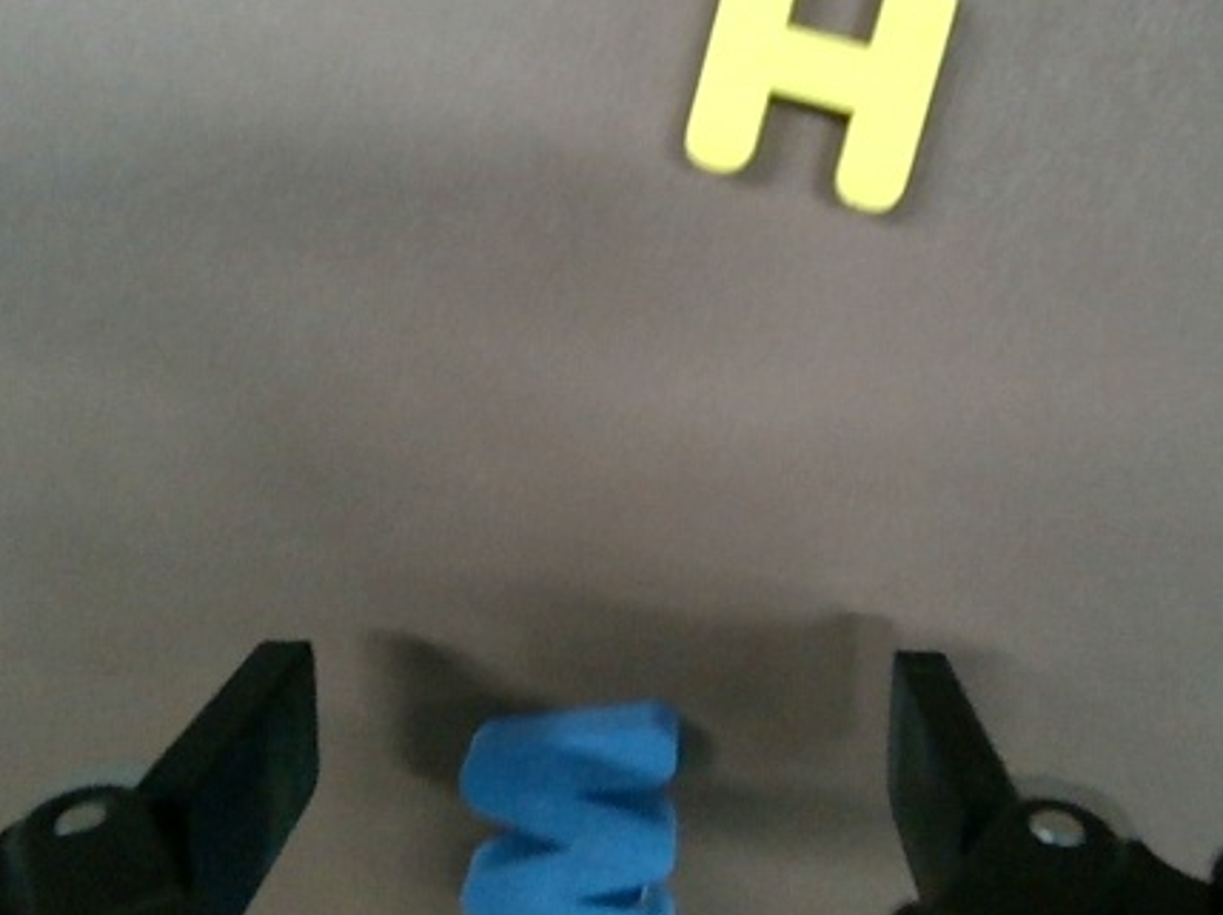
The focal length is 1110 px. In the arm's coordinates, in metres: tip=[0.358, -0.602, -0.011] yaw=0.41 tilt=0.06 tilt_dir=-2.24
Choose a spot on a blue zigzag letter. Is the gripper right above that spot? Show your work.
Blue zigzag letter: pixel (571, 882)
Spot straight below the gripper: (603, 714)
Gap right in the picture ≈ -0.004 m
Gap up in the picture ≈ -0.018 m
Picture right, in the arm's axes = (cos(yaw), sin(yaw)) = (cos(0.41), sin(0.41)) = (0.917, 0.399)
Picture up, in the arm's axes = (-sin(yaw), cos(yaw)) = (-0.399, 0.917)
Move = gap right * picture right + gap up * picture up = -0.004 * (0.917, 0.399) + (-0.018) * (-0.399, 0.917) = (0.004, -0.018) m
Target = tip + move = (0.358, -0.602) + (0.004, -0.018) = (0.362, -0.620) m
Distance to move = sqrt(0.004^2 + (-0.018)^2) = 0.018 m
Lined up (within 0.02 m)? 0.018 < 0.02, so yes
